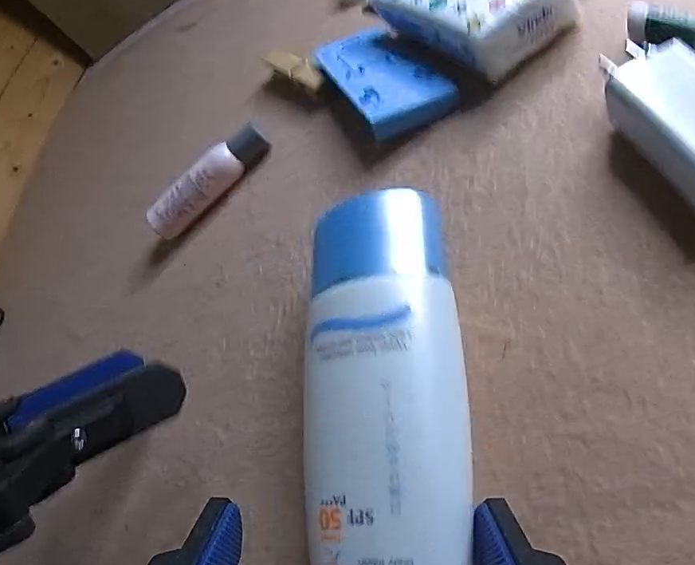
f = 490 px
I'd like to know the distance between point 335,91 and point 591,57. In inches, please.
It comes to 4.5 inches.
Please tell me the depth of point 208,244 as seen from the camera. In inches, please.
Approximately 9.0 inches.
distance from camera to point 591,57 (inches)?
I'd estimate 6.1 inches.
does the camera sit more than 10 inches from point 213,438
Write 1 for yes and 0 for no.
0
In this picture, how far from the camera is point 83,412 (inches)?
4.9 inches or so.
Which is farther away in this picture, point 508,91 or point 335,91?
Point 335,91 lies farther out.
